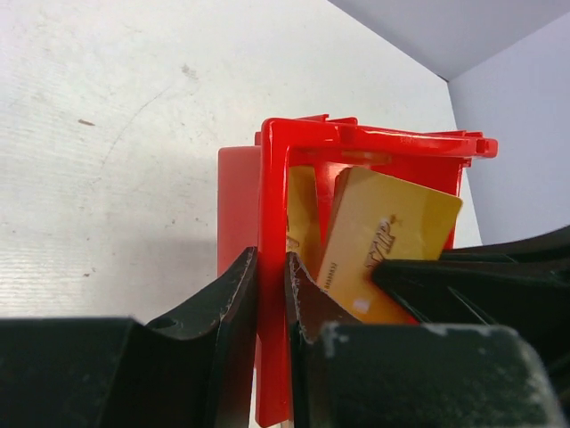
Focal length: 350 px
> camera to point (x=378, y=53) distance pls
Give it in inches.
Around 25.8 in
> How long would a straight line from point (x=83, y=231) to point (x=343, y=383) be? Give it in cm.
Around 29.8 cm
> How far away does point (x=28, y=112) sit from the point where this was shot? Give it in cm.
Around 27.7 cm
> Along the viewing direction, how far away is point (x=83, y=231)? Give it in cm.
Around 27.8 cm
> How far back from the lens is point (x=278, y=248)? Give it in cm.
Around 12.7 cm
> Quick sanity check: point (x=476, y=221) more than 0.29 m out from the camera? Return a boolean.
True
